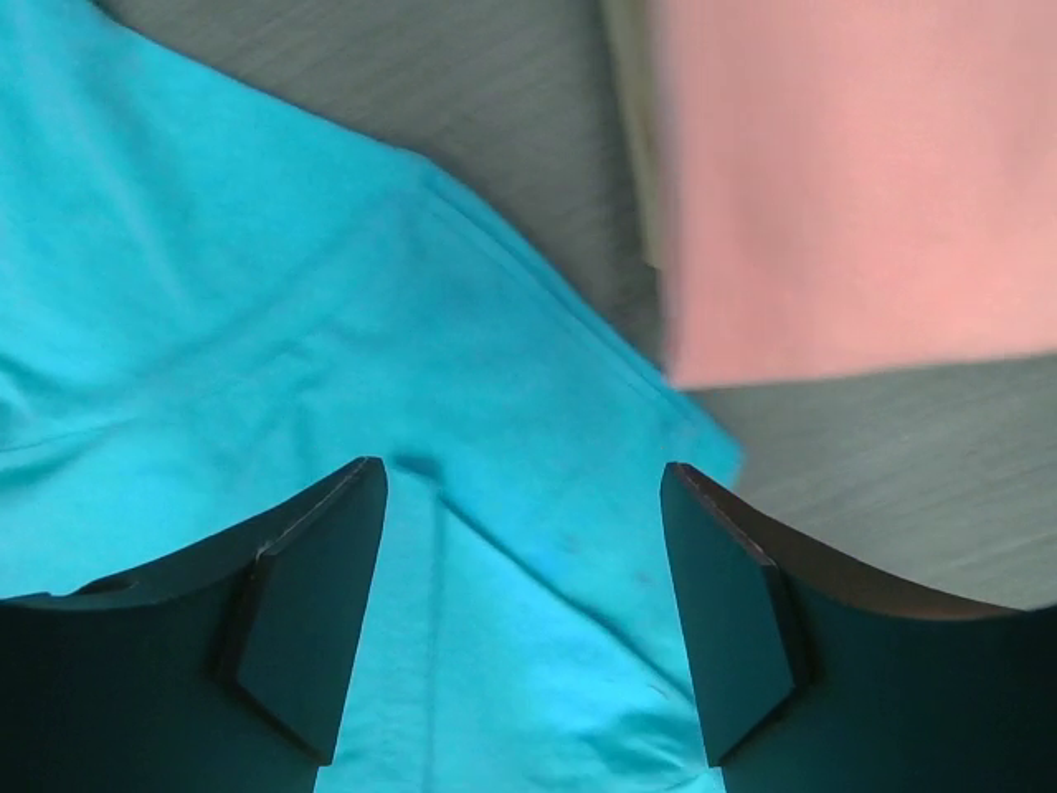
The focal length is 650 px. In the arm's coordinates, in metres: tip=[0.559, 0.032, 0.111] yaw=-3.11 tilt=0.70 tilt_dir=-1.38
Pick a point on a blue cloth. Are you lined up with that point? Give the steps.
Blue cloth: at (250, 298)
Going straight down, the gripper lands at: (553, 403)
Offset right in the picture ~ -0.112 m
Offset up in the picture ~ 0.037 m
Picture right, in the arm's axes = (cos(yaw), sin(yaw)) = (cos(-3.11), sin(-3.11)) = (-1.000, -0.032)
Picture up, in the arm's axes = (-sin(yaw), cos(yaw)) = (0.032, -1.000)
Move = offset right * picture right + offset up * picture up = -0.112 * (-1.000, -0.032) + 0.037 * (0.032, -1.000) = (0.113, -0.033) m
Target = tip + move = (0.559, 0.032) + (0.113, -0.033) = (0.672, -0.001) m
Length of the move = sqrt(0.113**2 + (-0.033)**2) = 0.118 m
Lined up (within 0.02 m)? 0.118 >= 0.02, so no
